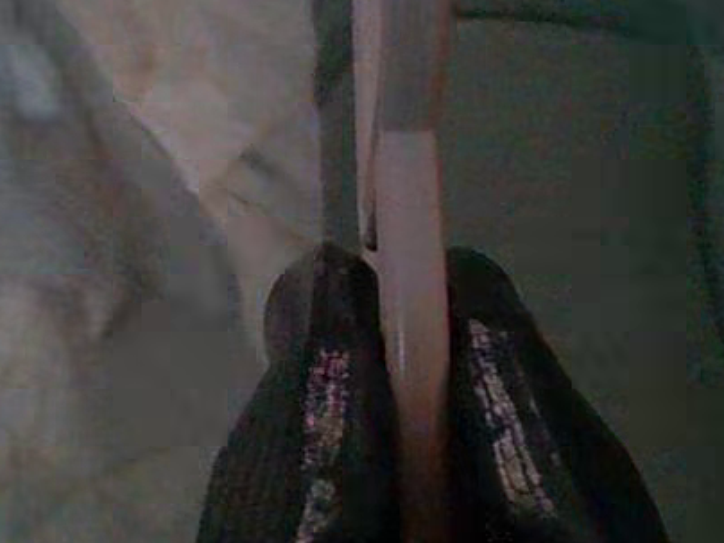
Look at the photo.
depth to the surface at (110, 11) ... 85.0cm.
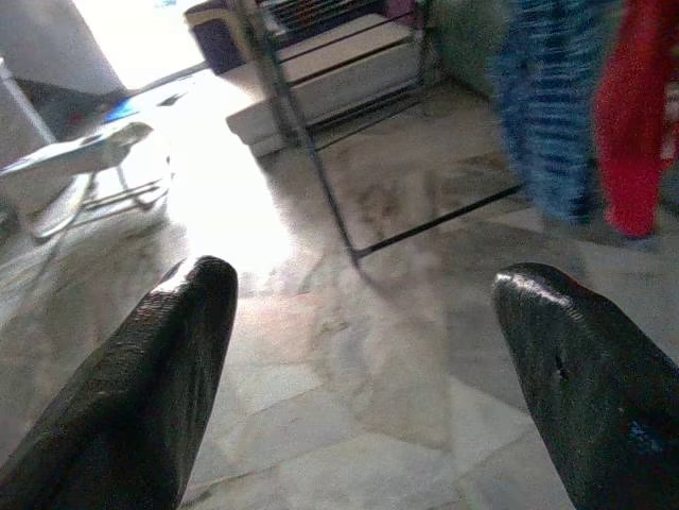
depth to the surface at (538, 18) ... 41.6cm.
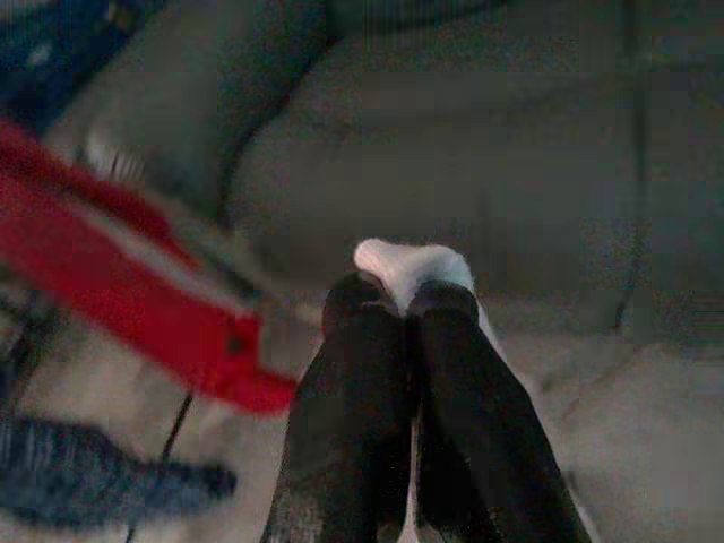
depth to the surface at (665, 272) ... 42.8cm.
